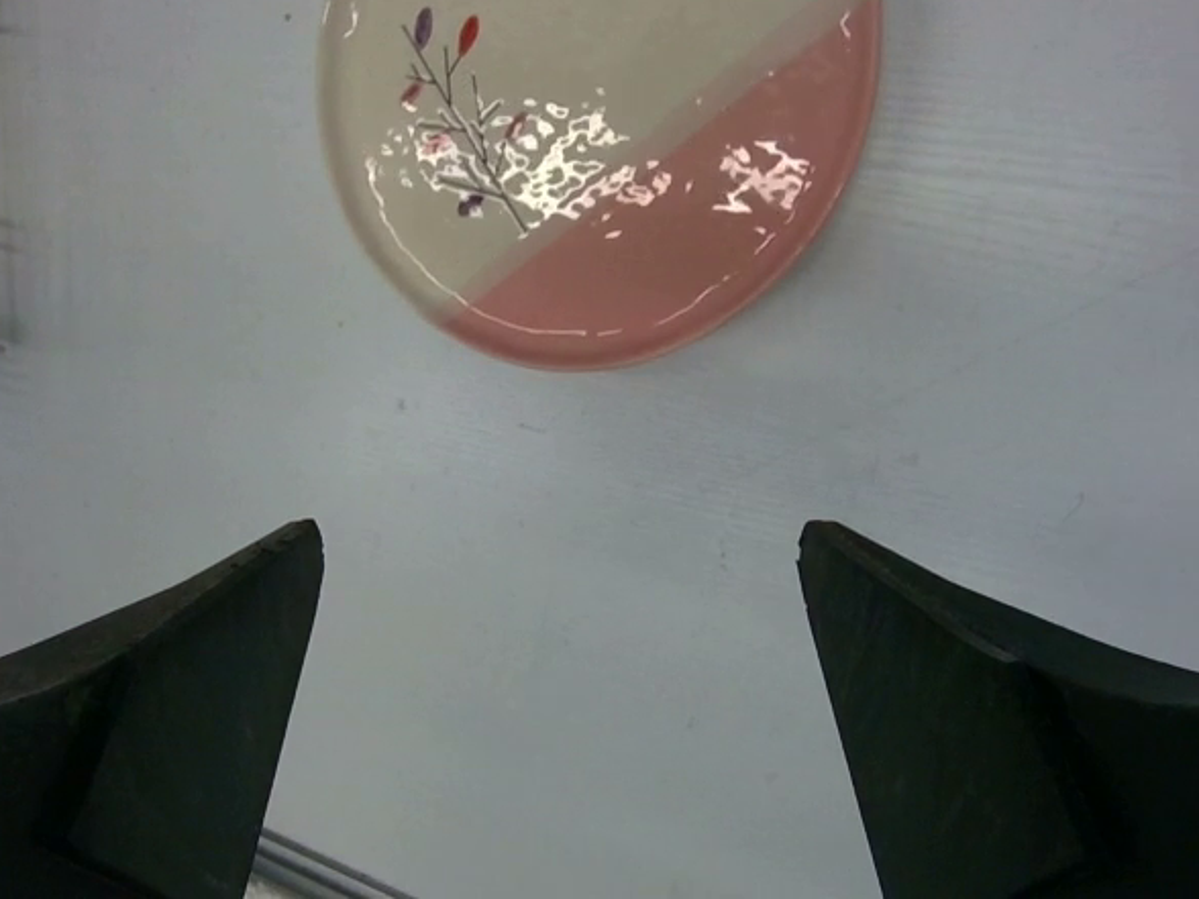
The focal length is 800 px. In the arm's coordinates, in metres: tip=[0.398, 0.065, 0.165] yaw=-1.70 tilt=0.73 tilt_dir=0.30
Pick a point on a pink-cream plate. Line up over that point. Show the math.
Pink-cream plate: at (598, 125)
Spot straight below the gripper: (718, 392)
Error right in the picture ≈ -0.043 m
Error up in the picture ≈ 0.100 m
Picture right, in the arm's axes = (cos(yaw), sin(yaw)) = (cos(-1.70), sin(-1.70)) = (-0.129, -0.992)
Picture up, in the arm's axes = (-sin(yaw), cos(yaw)) = (0.992, -0.129)
Move = error right * picture right + error up * picture up = -0.043 * (-0.129, -0.992) + 0.100 * (0.992, -0.129) = (0.105, 0.030) m
New position = tip + move = (0.398, 0.065) + (0.105, 0.030) = (0.503, 0.095) m
Distance to move = sqrt(0.105^2 + 0.030^2) = 0.109 m
Lined up to begin with (within 0.02 m)? 0.109 >= 0.02, so no
